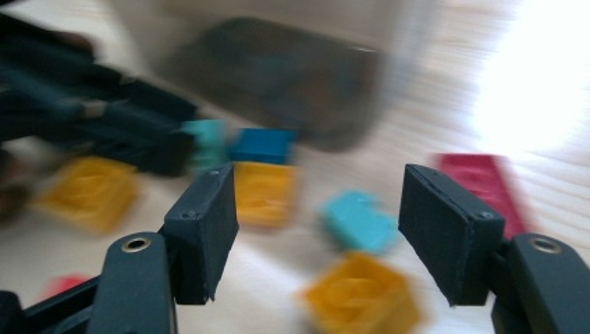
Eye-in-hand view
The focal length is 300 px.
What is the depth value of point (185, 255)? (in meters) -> Approx. 0.066 m.
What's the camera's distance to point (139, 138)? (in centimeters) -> Approx. 12.0 cm.
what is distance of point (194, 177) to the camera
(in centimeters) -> Approx. 17.6 cm.
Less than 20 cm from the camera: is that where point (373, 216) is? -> Yes.
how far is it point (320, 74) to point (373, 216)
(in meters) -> Approx. 0.067 m.
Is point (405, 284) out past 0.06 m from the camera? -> Yes.
